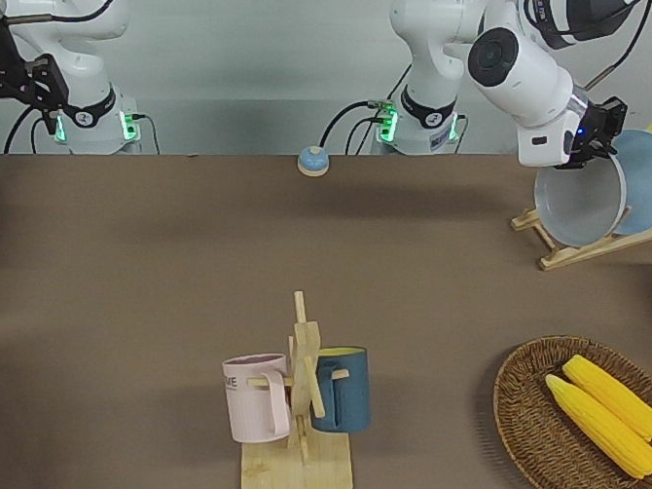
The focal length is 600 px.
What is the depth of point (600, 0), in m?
0.70
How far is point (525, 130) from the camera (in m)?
0.85
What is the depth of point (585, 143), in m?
0.90
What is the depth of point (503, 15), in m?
0.77
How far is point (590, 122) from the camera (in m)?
0.85
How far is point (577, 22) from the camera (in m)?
0.73
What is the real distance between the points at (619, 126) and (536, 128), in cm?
17.7
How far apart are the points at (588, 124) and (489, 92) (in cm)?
19.0
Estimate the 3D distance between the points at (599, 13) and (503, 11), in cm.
11.4
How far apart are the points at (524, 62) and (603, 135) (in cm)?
26.8
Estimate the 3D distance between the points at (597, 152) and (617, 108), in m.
0.08
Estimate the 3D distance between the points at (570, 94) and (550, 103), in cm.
3.4
